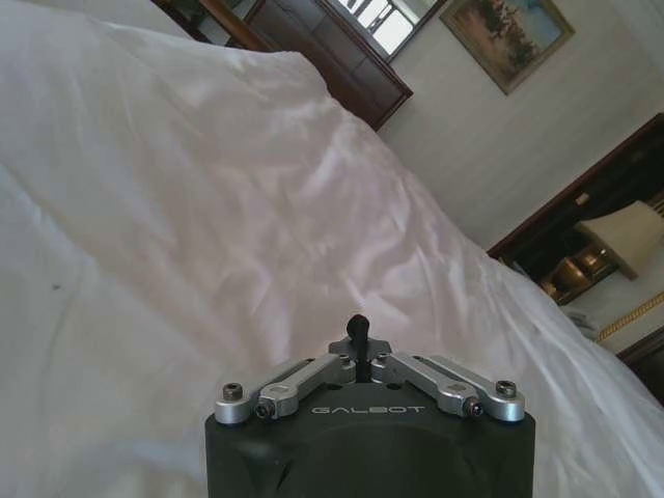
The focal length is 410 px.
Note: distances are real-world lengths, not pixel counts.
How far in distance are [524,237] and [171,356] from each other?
373.6 cm

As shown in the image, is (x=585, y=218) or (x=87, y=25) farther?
(x=585, y=218)

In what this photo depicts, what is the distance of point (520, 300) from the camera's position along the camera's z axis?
1.34 m

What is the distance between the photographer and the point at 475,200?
11.620 feet

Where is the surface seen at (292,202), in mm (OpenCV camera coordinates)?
(-45, -56, 446)

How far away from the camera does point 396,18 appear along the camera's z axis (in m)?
2.99

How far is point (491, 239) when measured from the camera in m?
3.67

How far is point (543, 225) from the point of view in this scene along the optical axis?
344.1 centimetres

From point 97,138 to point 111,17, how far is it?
3.001 ft

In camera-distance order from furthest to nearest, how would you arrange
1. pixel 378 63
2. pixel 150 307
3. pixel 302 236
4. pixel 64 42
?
pixel 378 63, pixel 302 236, pixel 64 42, pixel 150 307

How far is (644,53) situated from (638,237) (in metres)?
1.75

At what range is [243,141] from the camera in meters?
0.43

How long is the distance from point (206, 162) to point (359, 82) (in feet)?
8.83

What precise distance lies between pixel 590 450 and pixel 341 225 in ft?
1.73

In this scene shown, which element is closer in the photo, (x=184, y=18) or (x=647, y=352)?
(x=647, y=352)

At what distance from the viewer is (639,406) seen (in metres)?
1.01

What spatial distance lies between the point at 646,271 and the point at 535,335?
73.03 inches

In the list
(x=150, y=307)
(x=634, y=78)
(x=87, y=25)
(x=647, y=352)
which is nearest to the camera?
(x=150, y=307)

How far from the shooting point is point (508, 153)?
3.36m

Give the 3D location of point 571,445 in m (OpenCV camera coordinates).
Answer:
(0.350, 0.282, 0.597)

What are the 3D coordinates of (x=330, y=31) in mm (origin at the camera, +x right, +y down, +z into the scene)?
(-17, -1453, 2656)

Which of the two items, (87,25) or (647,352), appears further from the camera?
(647,352)

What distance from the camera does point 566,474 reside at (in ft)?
1.59
